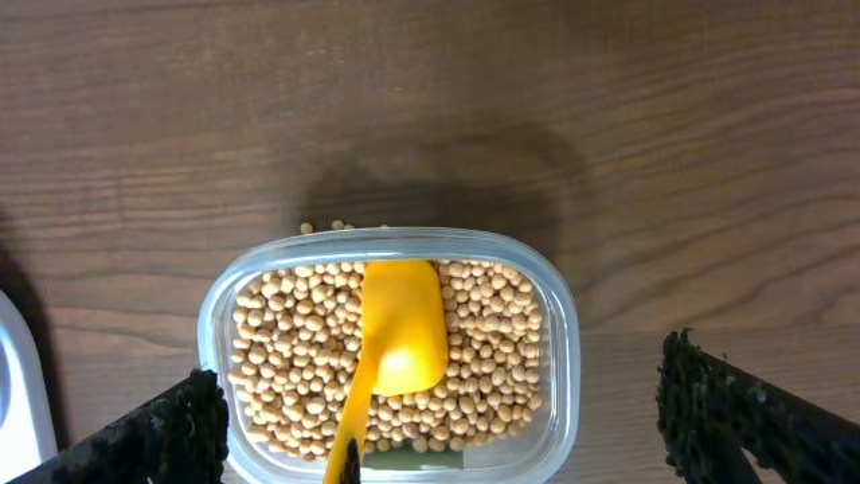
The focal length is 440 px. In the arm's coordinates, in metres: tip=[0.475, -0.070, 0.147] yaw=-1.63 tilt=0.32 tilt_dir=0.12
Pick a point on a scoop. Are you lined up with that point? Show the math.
Scoop: pixel (405, 335)
Spot straight below the gripper: (440, 291)
Offset right in the picture ≈ -0.014 m
Offset up in the picture ≈ -0.015 m
Picture right, in the arm's axes = (cos(yaw), sin(yaw)) = (cos(-1.63), sin(-1.63)) = (-0.059, -0.998)
Picture up, in the arm's axes = (-sin(yaw), cos(yaw)) = (0.998, -0.059)
Move = offset right * picture right + offset up * picture up = -0.014 * (-0.059, -0.998) + (-0.015) * (0.998, -0.059) = (-0.014, 0.015) m
New position = tip + move = (0.475, -0.070) + (-0.014, 0.015) = (0.461, -0.055) m
Length of the move = sqrt((-0.014)^2 + 0.015^2) = 0.021 m
Lined up (within 0.02 m)? 0.021 >= 0.02, so no
